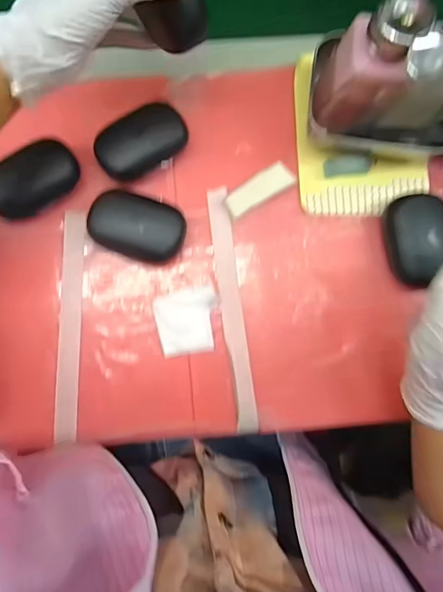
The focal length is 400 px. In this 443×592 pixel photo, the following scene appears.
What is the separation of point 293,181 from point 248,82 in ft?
0.37

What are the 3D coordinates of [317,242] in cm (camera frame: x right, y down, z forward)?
(8.9, -5.4, 38.6)

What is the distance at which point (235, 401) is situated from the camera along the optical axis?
1.225ft

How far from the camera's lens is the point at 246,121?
1.274 feet

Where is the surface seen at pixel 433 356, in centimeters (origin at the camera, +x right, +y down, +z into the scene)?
(14.1, 3.7, 28.7)

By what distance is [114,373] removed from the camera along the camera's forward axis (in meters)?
0.37

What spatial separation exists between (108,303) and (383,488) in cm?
41.7

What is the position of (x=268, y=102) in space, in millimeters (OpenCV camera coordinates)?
(47, -197, 390)

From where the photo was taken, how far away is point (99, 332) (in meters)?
0.37

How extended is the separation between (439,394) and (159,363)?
0.719 feet

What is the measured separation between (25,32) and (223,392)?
1.019 feet

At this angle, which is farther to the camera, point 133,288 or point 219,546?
point 133,288

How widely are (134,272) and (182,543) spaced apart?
218 millimetres

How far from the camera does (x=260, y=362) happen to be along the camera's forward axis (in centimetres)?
37.8

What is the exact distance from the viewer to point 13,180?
0.34 m

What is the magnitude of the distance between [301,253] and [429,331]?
136 mm

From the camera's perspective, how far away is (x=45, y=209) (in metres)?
0.36

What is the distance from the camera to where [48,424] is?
36.2 cm

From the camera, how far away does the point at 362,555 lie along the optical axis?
255 mm

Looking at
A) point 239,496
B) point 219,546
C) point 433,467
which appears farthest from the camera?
point 433,467

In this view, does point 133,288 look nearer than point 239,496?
No

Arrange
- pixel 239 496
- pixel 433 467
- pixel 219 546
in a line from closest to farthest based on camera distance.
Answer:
pixel 219 546
pixel 239 496
pixel 433 467

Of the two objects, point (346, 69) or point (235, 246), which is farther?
point (235, 246)
